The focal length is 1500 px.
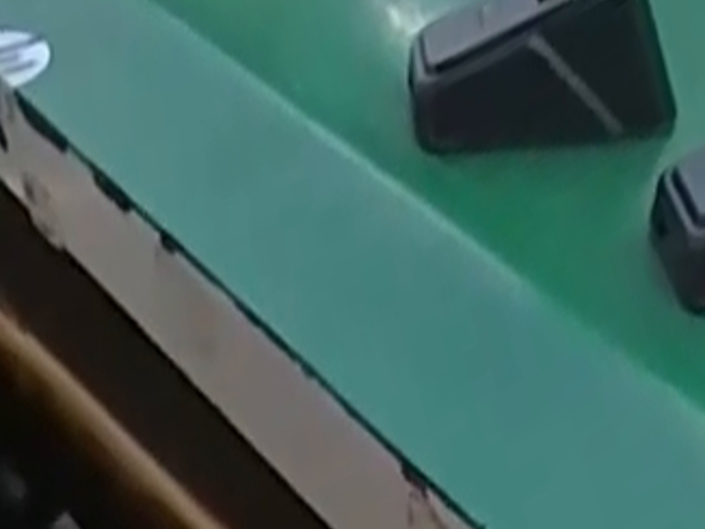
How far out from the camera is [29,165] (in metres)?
0.441

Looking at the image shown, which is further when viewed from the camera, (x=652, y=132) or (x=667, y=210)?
(x=652, y=132)

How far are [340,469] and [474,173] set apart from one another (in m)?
0.100

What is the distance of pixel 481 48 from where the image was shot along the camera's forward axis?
385 mm

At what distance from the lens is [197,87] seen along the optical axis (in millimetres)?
447

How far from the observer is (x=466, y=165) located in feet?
1.303

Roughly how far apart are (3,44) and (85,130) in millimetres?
34

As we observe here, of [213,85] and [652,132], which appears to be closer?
[652,132]

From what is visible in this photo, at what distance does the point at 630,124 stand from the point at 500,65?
3.9 centimetres

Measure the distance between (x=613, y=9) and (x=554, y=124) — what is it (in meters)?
0.034

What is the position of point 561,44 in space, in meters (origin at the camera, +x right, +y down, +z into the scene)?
(0.053, -0.055, 0.380)

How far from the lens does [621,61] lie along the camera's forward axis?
0.385 metres

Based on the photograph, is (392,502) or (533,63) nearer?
(392,502)

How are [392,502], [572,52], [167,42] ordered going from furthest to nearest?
1. [167,42]
2. [572,52]
3. [392,502]

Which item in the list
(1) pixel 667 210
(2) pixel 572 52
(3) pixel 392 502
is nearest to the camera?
(3) pixel 392 502

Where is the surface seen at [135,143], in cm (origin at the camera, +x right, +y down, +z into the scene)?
(-6.7, -3.7, 46.5)

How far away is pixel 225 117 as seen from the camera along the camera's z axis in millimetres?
452

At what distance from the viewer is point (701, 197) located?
331 millimetres

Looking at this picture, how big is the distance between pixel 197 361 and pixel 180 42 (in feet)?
0.366

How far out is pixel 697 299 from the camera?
338mm

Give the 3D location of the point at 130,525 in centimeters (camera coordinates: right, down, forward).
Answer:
(-10.1, 12.0, 68.0)

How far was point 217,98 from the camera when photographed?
449mm

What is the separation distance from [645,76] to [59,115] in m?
0.171
